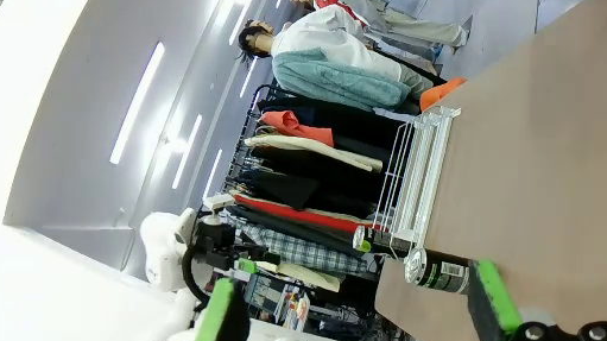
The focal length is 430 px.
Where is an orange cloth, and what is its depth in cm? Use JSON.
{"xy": [285, 121], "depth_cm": 196.9}
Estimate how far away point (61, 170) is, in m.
2.228
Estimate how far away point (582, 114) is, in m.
0.539
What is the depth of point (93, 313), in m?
1.413
